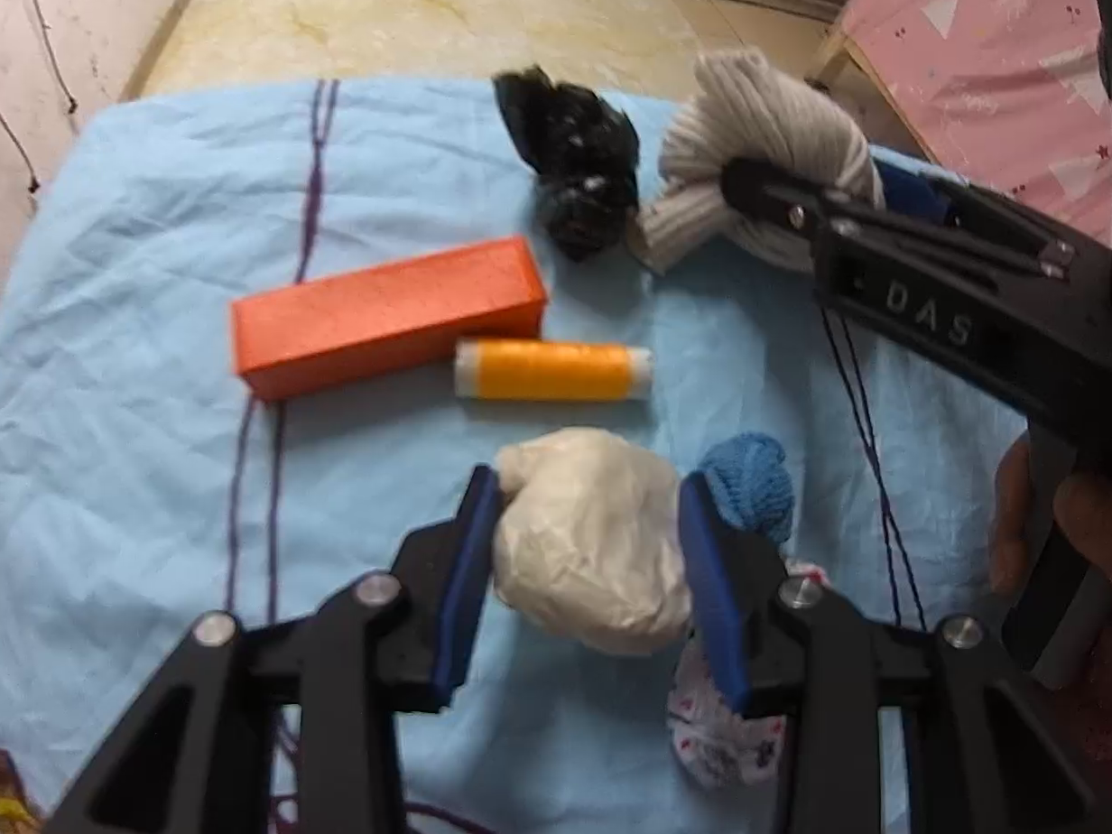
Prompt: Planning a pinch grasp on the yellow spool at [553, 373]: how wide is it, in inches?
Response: 0.7 inches

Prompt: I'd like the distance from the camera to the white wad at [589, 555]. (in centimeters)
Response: 9.8 centimeters

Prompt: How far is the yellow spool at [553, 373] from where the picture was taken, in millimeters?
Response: 157 millimeters

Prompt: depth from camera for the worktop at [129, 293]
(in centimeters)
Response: 14.6 centimeters

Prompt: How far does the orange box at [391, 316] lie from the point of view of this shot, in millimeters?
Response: 143 millimeters

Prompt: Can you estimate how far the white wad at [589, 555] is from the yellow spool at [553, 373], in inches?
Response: 2.7 inches

